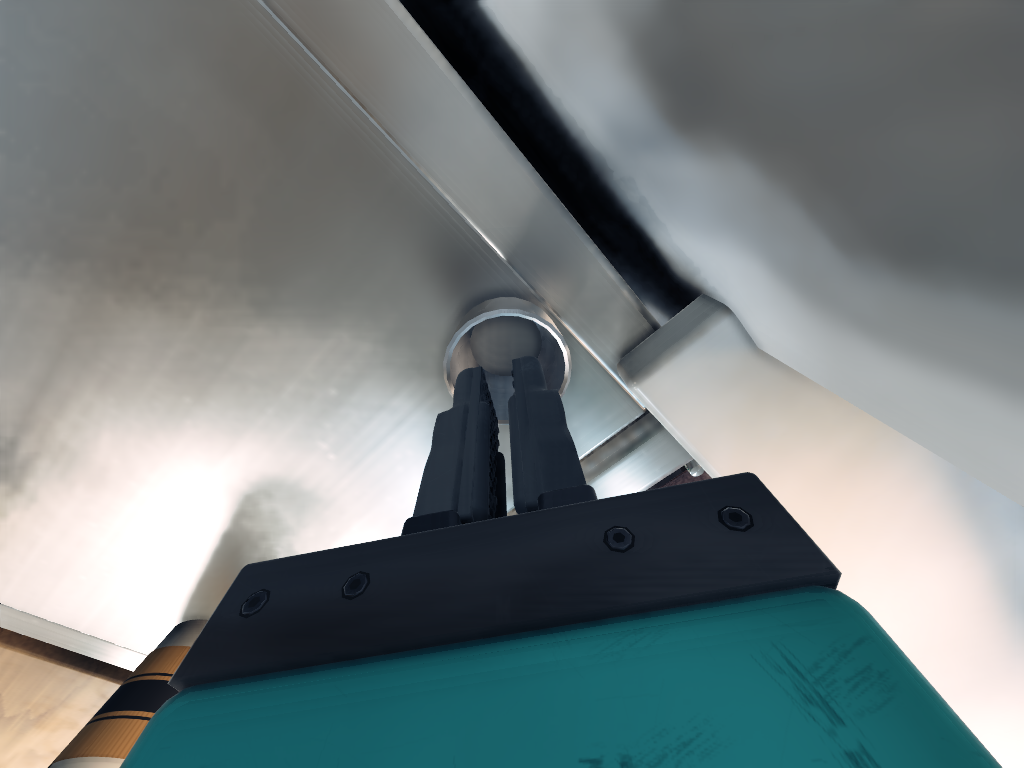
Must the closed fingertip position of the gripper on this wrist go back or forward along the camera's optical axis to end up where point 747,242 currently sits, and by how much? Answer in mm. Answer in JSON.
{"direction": "back", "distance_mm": 42}

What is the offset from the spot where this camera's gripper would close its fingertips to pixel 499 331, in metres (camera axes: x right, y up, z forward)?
(-0.004, 0.031, 0.047)

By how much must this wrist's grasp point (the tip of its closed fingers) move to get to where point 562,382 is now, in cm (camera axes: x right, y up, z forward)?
(2.7, 0.4, 2.4)

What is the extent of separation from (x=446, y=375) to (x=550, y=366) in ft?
0.193

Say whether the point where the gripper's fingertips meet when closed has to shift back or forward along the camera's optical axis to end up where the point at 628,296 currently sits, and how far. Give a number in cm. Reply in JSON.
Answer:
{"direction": "forward", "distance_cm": 4.7}

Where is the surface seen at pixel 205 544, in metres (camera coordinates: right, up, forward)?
(-0.226, -0.118, 0.274)

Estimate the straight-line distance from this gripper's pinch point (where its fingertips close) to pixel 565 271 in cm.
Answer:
7.9

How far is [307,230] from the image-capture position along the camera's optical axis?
17.9cm

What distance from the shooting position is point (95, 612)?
305 mm

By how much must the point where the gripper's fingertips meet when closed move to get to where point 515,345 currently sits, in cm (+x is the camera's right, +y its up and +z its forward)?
(0.5, 2.4, 5.1)

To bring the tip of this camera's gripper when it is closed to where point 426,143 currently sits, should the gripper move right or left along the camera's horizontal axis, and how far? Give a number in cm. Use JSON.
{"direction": "left", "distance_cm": 3.5}

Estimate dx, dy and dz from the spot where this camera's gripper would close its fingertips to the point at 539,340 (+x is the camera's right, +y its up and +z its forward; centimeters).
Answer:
(1.8, 2.7, 5.1)

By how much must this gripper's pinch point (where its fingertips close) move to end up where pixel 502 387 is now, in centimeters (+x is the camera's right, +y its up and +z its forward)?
(-0.2, 0.1, 5.6)

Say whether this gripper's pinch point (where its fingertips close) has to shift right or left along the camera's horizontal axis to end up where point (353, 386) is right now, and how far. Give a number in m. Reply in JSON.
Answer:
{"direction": "left", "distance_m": 0.090}

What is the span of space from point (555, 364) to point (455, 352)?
5.2 centimetres

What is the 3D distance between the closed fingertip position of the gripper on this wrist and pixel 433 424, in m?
0.094

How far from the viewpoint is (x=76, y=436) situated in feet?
0.745

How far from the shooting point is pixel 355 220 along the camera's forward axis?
0.583 feet

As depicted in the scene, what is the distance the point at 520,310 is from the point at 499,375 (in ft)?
0.198

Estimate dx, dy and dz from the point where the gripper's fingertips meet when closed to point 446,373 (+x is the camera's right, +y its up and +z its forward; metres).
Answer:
(-0.027, 0.008, 0.018)
